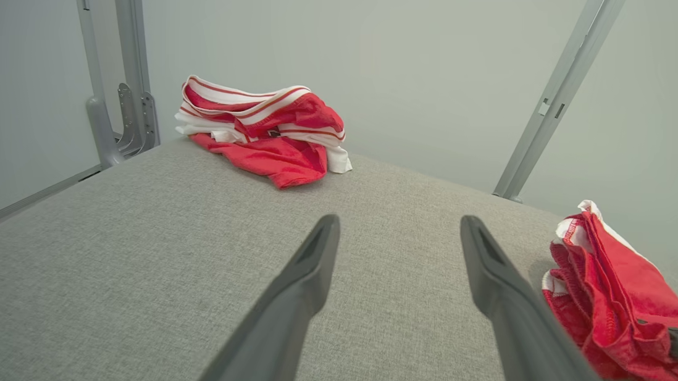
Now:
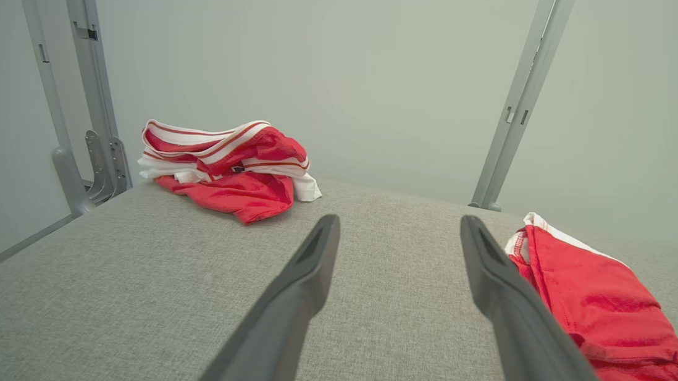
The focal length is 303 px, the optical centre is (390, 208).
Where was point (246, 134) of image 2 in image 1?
[287, 98]
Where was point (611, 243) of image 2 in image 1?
[638, 248]
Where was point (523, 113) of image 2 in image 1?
[559, 106]
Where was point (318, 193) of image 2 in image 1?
[349, 166]
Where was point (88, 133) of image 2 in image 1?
[121, 85]
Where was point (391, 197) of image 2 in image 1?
[420, 178]
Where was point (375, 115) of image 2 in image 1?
[408, 93]
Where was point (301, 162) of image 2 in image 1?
[337, 133]
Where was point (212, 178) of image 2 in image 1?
[248, 140]
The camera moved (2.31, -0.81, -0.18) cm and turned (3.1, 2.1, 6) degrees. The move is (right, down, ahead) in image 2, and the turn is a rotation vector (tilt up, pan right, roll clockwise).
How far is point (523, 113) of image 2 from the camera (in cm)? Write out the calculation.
Match in image 1: (559, 106)
Lens distortion: small
Without the rotation = (559, 106) rotated by (-3.1, -2.1, -6) degrees = (532, 110)
Disparity in x = 532 - 523 = 9 px, too small to triangulate
Depth by eye: about 69.5 cm
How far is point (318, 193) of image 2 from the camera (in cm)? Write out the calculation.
Match in image 1: (349, 166)
Lens distortion: small
Without the rotation = (349, 166) rotated by (-3.1, -2.1, -6) degrees = (335, 187)
Disparity in x = 335 - 318 = 17 px
Pixels from centre = 335 - 390 = -55 px
Depth = (focal length * move right - pixels from centre * move ahead) / disparity = (303 * 2.31 - (-55) * (-0.18)) / 17 = (699.93 - 9.9) / 17 = 690.03 / 17 = 40.6 cm
